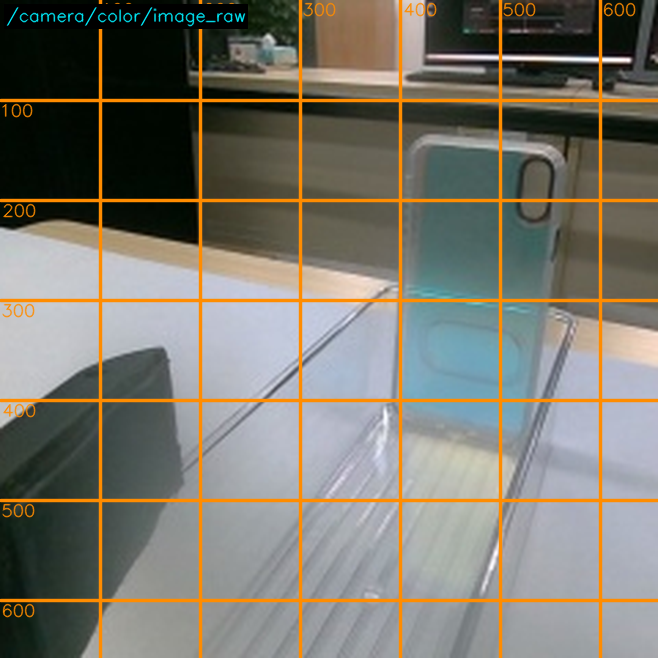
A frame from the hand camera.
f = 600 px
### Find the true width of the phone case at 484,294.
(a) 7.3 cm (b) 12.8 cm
a

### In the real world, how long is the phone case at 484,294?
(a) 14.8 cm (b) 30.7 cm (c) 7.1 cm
a

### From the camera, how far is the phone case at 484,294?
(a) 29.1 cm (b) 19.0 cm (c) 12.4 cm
a

